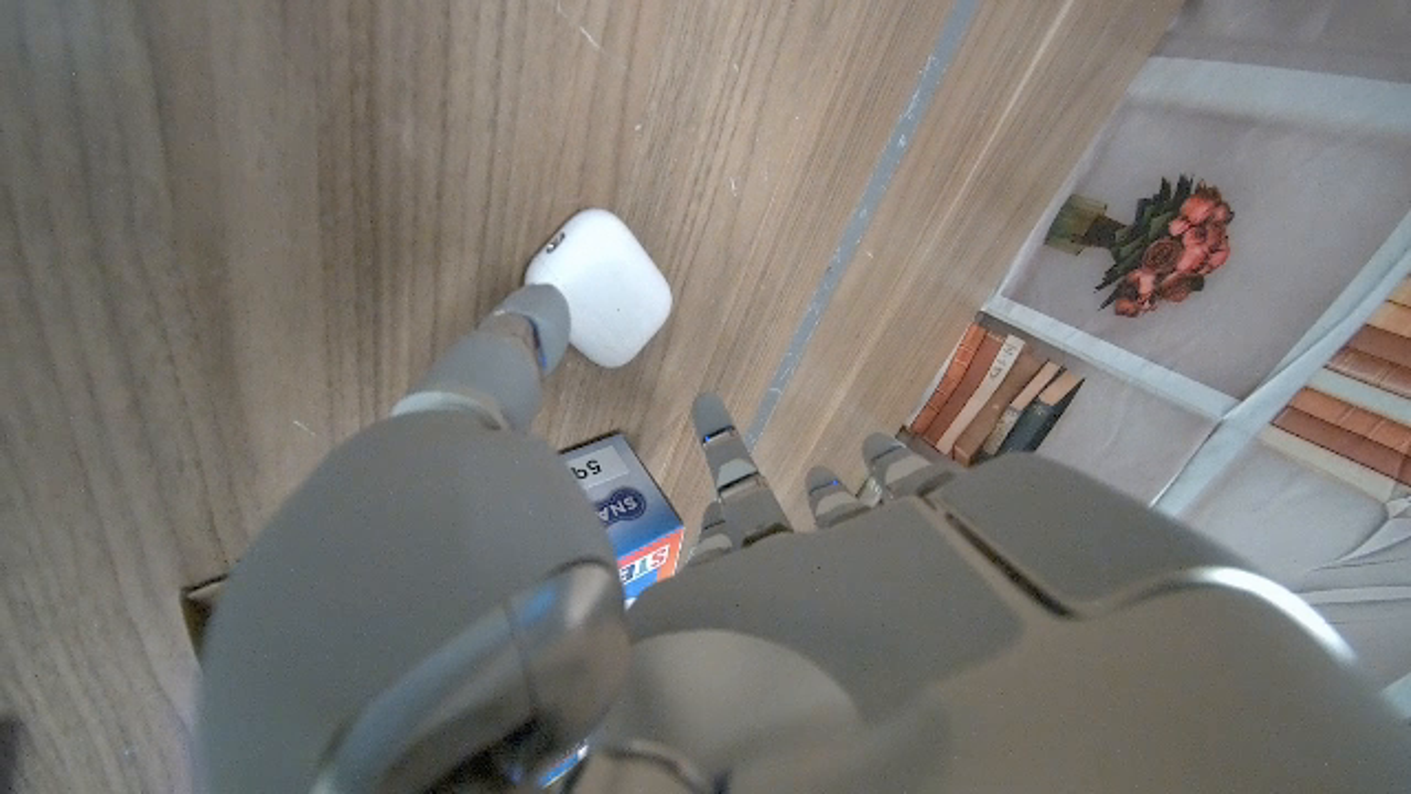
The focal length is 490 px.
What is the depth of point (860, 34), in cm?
20.8
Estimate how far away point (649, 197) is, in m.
0.192
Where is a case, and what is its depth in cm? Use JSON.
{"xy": [600, 287], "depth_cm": 18.0}
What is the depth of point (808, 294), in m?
0.292
